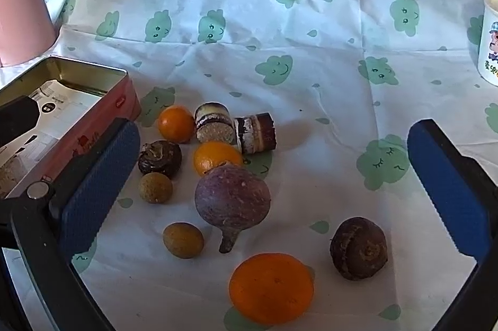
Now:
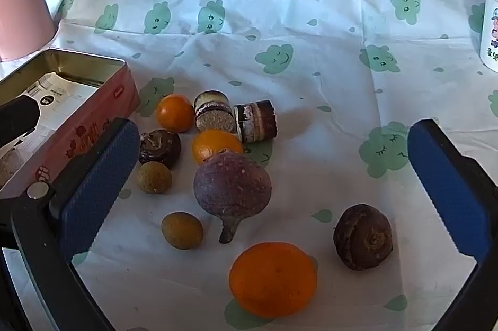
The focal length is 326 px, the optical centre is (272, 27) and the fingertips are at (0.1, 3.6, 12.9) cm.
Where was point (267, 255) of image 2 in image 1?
[266, 265]
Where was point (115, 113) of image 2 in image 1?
[115, 117]
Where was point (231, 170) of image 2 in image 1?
[231, 183]
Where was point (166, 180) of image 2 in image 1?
[167, 190]
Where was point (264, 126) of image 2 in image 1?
[264, 138]
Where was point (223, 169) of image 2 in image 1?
[224, 182]
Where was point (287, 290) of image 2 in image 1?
[285, 298]
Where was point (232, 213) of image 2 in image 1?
[232, 224]
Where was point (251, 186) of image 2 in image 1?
[251, 199]
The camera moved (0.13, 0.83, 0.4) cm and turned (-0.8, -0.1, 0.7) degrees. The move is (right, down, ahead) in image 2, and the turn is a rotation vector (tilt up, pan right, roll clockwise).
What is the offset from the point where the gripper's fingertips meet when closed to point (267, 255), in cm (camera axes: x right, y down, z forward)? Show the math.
In image 1: (266, 265)
Lens distortion: too large to triangulate
Depth by eye ≈ 14.2 cm
Right of the camera ≈ -0.3 cm
Down from the camera ≈ 12.1 cm
From the fingertips = (right, down, depth) − fingertips = (-0.3, 12.1, 14.2) − (0.1, 3.6, 12.9) = (-0.4, 8.5, 1.3) cm
If I closed now, would that point be between the fingertips? no
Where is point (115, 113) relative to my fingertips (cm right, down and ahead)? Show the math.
In image 1: (115, 117)
Lens distortion: too large to triangulate
Depth by eye ≈ 27.9 cm
Right of the camera ≈ -15.2 cm
Down from the camera ≈ 8.3 cm
From the fingertips = (right, down, depth) − fingertips = (-15.2, 8.3, 27.9) − (0.1, 3.6, 12.9) = (-15.3, 4.7, 15.0) cm
If I closed now, would that point be between the fingertips? no
